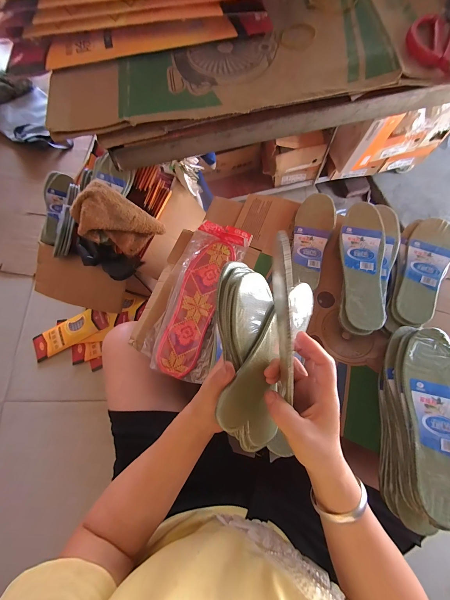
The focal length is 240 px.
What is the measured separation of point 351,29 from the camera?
262 mm

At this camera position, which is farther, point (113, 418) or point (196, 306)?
point (113, 418)

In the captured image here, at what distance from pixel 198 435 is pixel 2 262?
4.030 feet

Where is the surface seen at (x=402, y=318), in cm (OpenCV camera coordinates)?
(30.2, 3.2, 41.7)

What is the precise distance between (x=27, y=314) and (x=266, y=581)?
115.4cm

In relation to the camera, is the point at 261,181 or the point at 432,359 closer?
the point at 432,359

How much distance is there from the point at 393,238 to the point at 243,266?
33.2 centimetres

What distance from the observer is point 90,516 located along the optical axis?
0.303 meters

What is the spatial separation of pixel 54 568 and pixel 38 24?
537 mm

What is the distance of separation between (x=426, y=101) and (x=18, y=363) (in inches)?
50.68

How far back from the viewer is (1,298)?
103.5 centimetres

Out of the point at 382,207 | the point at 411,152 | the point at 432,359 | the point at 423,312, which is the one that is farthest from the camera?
the point at 411,152

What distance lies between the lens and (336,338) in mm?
443

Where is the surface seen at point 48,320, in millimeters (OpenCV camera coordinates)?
(-746, 85, 1035)

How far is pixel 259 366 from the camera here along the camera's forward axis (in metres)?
0.301

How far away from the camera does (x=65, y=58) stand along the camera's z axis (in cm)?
26.7

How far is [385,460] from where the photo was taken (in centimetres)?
36.1

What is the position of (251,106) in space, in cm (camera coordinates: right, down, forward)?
(2.7, -20.1, 25.4)

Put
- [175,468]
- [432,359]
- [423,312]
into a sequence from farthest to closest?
[423,312] > [432,359] > [175,468]

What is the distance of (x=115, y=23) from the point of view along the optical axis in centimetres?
25.8

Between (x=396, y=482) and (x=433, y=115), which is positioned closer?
(x=396, y=482)

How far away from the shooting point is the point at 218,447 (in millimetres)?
459

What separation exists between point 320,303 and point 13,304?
1197 millimetres
